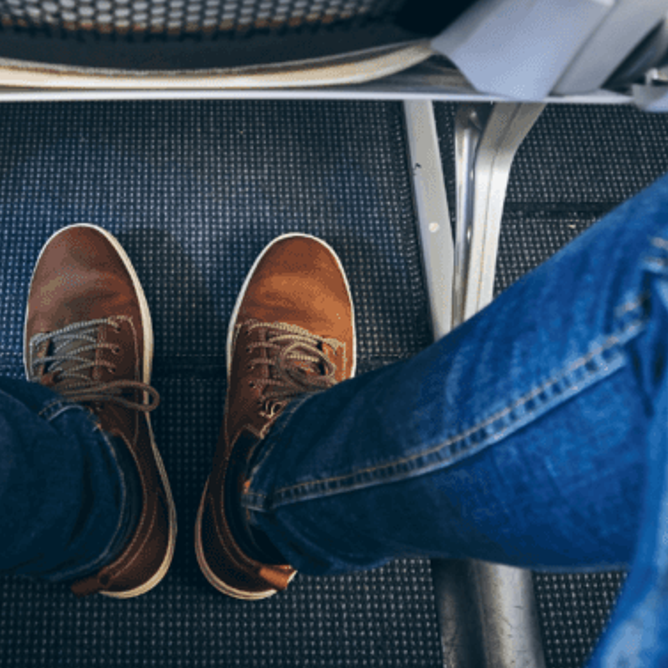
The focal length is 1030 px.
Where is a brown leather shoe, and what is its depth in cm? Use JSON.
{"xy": [103, 380], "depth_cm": 82.8}
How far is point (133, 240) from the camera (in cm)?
94.1
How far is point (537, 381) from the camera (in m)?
0.483
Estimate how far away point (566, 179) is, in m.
0.967
